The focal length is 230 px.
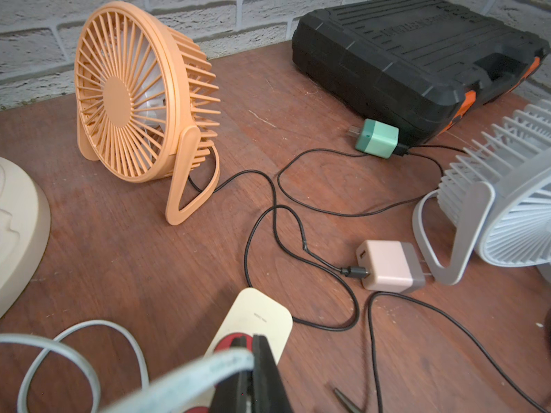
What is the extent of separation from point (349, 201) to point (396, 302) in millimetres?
108

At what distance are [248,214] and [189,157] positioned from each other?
0.087 meters

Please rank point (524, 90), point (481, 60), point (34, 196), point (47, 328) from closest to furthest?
point (47, 328), point (34, 196), point (481, 60), point (524, 90)

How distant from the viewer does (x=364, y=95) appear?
0.348 meters

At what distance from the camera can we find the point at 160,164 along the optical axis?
0.584 feet

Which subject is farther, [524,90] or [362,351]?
[524,90]

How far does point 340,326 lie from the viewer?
0.200 metres

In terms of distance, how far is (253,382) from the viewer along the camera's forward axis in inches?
2.63

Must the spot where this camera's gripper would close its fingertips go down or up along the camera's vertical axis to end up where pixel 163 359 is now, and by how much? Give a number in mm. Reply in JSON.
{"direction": "down", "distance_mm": 54}

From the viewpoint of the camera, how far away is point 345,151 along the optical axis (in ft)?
1.077

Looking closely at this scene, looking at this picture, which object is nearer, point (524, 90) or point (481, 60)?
point (481, 60)

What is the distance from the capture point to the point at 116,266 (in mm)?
191

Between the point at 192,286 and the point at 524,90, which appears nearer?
the point at 192,286

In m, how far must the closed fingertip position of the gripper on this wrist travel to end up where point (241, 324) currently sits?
0.067

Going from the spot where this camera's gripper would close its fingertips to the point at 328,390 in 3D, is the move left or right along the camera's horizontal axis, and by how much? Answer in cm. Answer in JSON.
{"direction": "right", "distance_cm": 4.9}

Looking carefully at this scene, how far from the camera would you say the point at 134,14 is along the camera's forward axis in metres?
0.156

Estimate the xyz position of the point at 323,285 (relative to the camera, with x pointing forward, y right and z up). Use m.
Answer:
(0.217, 0.042, -0.068)

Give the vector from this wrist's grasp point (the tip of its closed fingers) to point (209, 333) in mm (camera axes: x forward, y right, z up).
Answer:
(83, -42, -41)

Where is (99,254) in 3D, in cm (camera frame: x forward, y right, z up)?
(19.4, -16.1, -4.1)

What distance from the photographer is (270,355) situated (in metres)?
0.079

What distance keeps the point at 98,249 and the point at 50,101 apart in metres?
0.256

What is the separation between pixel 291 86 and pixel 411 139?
19.9 centimetres

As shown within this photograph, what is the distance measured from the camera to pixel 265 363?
7.4 cm

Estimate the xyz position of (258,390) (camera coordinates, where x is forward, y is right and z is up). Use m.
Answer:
(0.064, -0.005, -0.049)

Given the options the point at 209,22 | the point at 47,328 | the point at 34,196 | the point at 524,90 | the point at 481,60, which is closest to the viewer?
the point at 47,328

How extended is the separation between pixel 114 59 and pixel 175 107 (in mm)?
74

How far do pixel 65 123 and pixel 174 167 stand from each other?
23.2 cm
